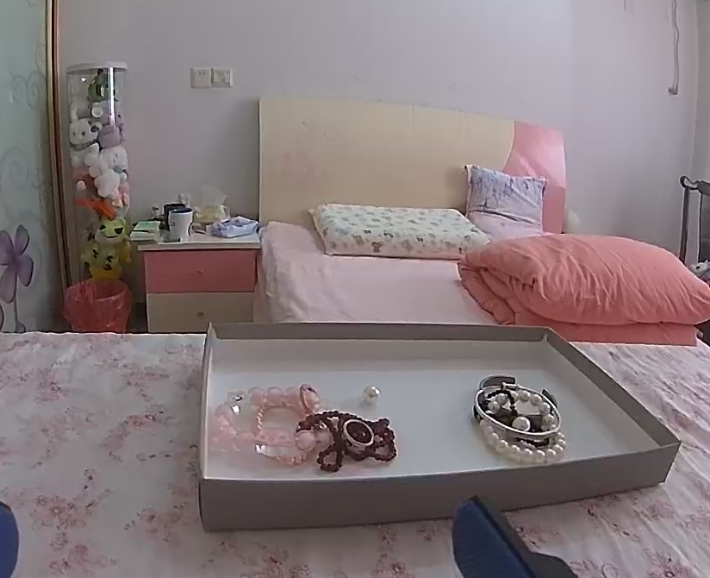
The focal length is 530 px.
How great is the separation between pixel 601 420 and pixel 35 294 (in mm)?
1955

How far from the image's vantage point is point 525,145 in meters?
2.394

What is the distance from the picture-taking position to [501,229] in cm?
219.6

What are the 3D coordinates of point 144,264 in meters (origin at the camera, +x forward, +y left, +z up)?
(1.892, 0.788, 0.105)

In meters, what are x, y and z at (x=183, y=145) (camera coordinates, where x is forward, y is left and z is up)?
(2.119, 0.703, 0.627)

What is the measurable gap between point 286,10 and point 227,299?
4.161 ft

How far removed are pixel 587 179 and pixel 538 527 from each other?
105.51 inches

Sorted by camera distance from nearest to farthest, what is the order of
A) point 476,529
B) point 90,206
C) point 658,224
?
point 476,529 < point 90,206 < point 658,224

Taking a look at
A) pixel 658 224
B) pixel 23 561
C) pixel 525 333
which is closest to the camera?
pixel 23 561

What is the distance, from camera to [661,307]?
1288 millimetres

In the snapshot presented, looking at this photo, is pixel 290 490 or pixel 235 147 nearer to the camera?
pixel 290 490

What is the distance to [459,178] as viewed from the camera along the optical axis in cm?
235.6

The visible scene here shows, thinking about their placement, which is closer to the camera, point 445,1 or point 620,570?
point 620,570

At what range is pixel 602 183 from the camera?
2.618 meters

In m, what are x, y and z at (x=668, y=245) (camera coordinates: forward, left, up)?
(2.843, -1.947, 0.322)

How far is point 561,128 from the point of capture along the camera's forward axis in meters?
2.480

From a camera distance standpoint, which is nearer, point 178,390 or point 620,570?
point 620,570

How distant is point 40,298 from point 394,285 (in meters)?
1.350

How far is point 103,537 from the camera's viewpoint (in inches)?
8.90

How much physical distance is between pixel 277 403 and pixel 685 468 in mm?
328

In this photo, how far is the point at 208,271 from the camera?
1949 millimetres

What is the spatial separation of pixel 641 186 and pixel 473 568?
313.5cm

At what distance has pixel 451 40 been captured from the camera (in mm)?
2242
